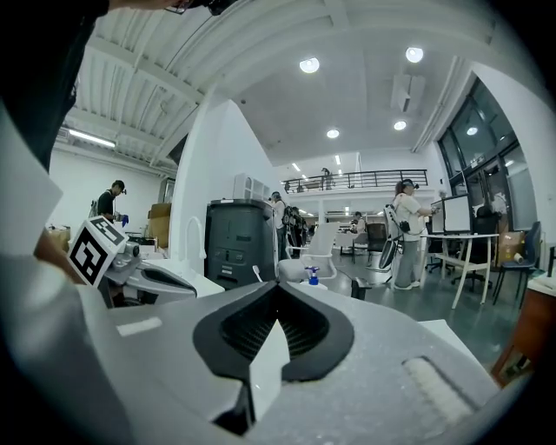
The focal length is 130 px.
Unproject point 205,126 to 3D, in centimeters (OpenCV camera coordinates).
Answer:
(-68.9, -89.8, 102.3)

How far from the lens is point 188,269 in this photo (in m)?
0.604

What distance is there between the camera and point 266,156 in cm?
364.3

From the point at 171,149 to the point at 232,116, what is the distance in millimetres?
1474

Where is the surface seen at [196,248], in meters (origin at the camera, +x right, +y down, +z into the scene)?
(-0.689, 0.247, 1.018)

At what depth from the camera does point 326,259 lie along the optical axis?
3.756 feet

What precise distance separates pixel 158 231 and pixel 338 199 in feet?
20.351

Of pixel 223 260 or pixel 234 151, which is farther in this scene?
pixel 234 151

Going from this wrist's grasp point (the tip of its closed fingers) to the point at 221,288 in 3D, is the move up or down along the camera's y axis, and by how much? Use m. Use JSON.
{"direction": "down", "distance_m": 0.264}

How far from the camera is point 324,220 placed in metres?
5.935

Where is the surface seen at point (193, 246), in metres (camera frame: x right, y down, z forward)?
(-0.704, 0.228, 0.990)

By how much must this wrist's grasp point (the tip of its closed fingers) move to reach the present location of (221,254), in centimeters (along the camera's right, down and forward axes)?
(-46.6, 24.7, 95.8)

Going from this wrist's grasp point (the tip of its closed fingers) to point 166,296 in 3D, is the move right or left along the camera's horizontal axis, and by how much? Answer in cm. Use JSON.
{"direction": "left", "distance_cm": 13.3}

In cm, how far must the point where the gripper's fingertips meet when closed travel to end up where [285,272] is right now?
107.8

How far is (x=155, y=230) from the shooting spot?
1.522 m

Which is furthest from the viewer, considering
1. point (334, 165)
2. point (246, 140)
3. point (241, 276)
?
point (334, 165)

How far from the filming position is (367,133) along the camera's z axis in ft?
14.695

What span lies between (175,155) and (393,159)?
801.1 cm

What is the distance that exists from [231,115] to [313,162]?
514.1 centimetres

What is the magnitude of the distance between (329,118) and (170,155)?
5.585m

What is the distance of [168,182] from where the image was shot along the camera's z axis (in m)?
2.179

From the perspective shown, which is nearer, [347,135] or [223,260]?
[223,260]

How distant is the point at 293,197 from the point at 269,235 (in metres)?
5.577

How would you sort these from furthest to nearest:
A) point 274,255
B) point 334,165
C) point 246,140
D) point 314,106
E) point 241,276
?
point 334,165
point 314,106
point 246,140
point 274,255
point 241,276

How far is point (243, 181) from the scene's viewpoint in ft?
8.208

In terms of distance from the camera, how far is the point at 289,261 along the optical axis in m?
1.381

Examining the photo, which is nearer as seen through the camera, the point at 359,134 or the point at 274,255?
the point at 274,255
